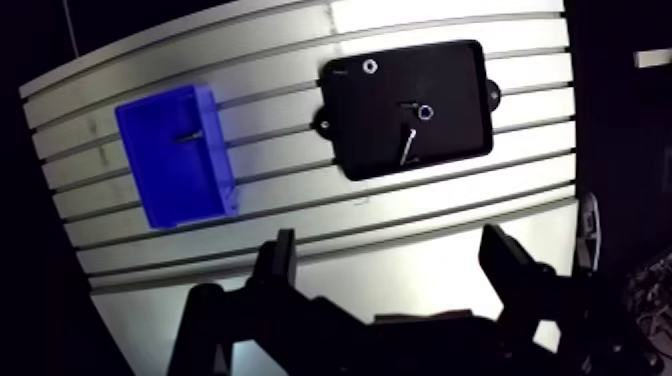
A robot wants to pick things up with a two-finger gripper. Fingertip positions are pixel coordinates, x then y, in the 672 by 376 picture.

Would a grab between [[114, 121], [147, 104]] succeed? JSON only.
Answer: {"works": false, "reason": "finger_hits_object"}

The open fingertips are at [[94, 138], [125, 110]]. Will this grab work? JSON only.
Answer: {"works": false, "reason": "finger_hits_object"}

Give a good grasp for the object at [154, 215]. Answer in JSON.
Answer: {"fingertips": [[160, 73], [168, 117]]}

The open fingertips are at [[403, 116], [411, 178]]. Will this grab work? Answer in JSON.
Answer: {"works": true}

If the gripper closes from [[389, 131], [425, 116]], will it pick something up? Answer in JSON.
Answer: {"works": false, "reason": "blocked"}

